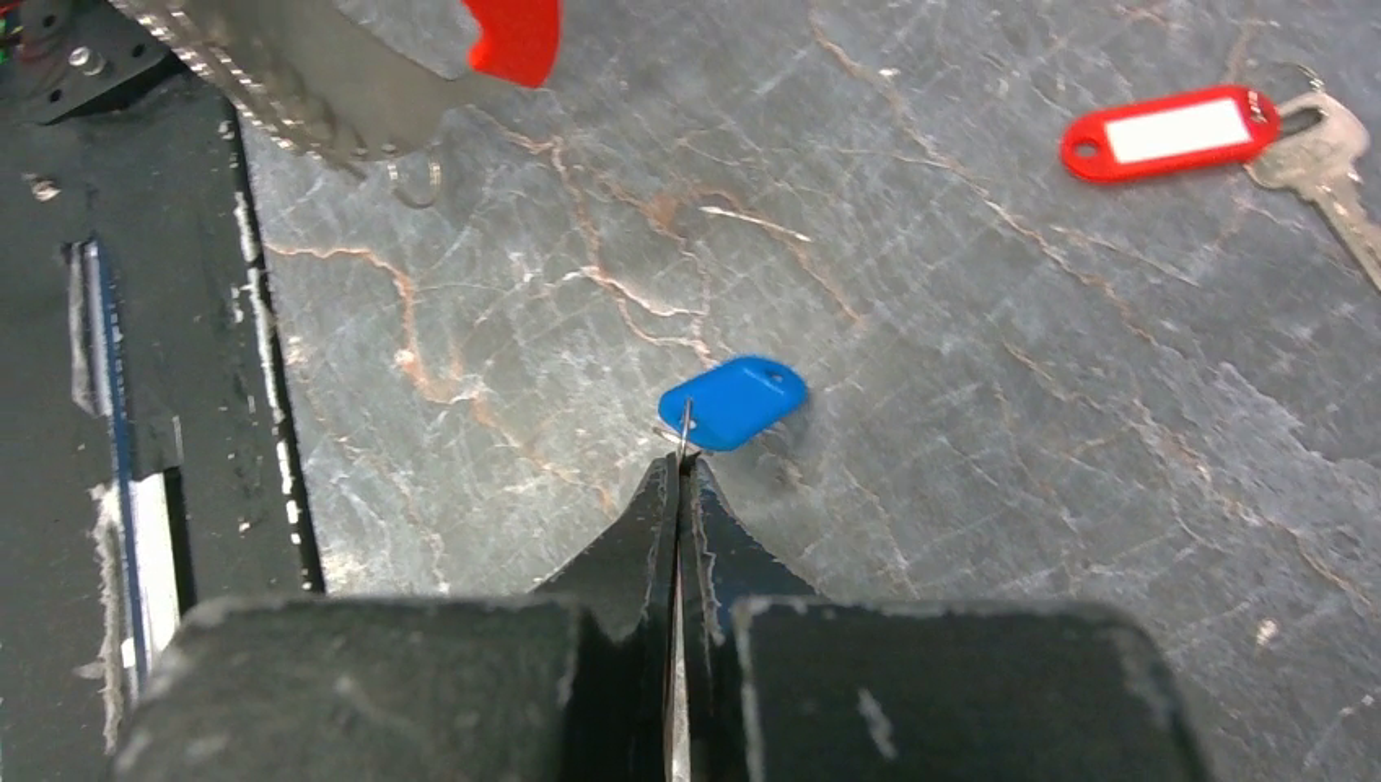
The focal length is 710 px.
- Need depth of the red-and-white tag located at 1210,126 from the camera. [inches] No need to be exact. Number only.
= 7
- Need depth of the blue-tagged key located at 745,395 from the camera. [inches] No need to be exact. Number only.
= 7
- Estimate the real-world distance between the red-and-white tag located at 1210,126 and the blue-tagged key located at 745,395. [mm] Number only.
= 135
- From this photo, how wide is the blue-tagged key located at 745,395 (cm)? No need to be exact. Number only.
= 2
